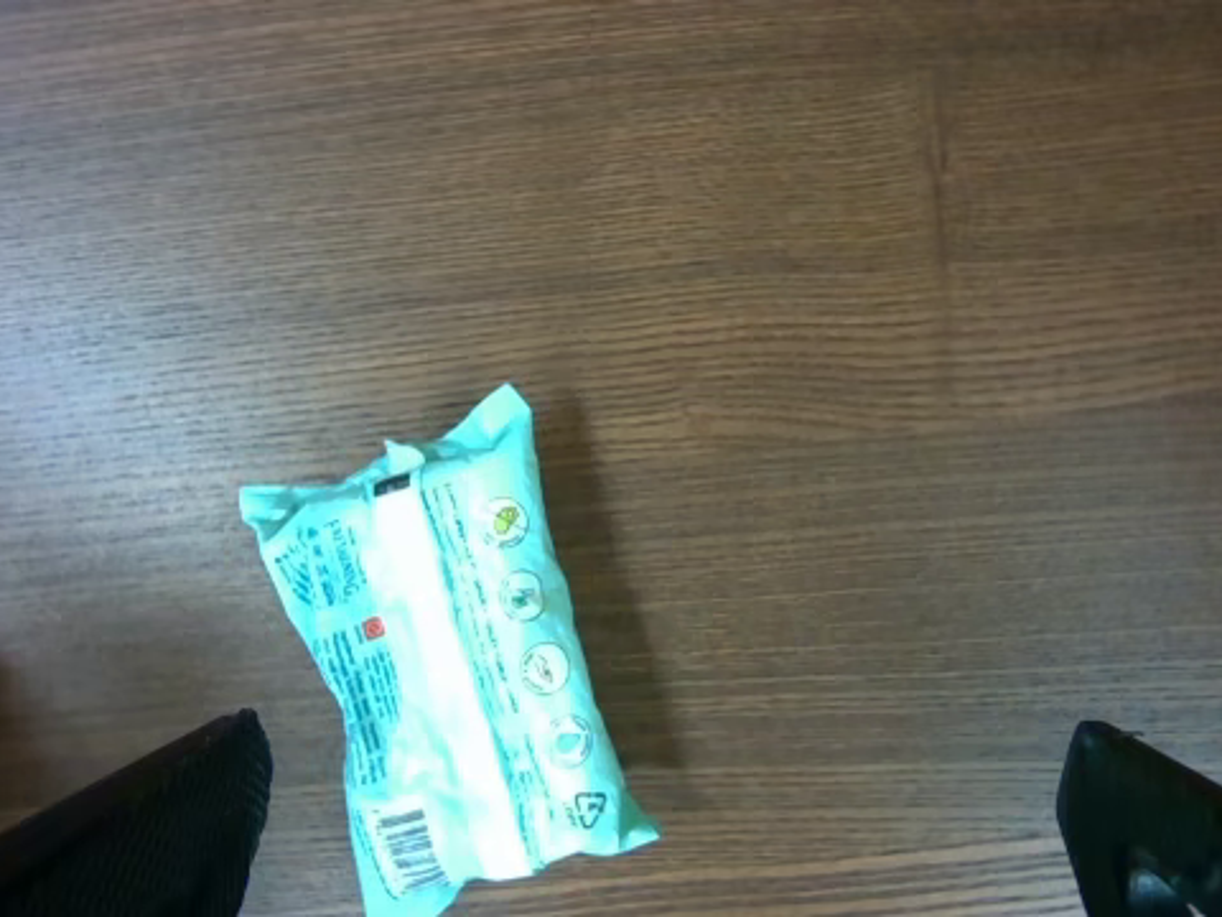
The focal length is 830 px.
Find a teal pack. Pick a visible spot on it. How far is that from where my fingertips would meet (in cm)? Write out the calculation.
Where the fingertips would meet: pixel (662, 759), depth: about 9.5 cm
Teal pack: pixel (408, 548), depth: about 20.7 cm
Forward = object depth - fingertip depth = 20.7 - 9.5 = 11.2 cm
Right of the fingertips: about -6.4 cm
Down from the fingertips: about -1.2 cm
Total distance = sqrt(forward^2 + right^2 + down^2) = sqrt(11.2^2 + (-6.4)^2 + (-1.2)^2) = 13.0 cm
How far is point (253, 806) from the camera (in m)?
0.092
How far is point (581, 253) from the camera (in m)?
0.236
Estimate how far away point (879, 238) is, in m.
0.234
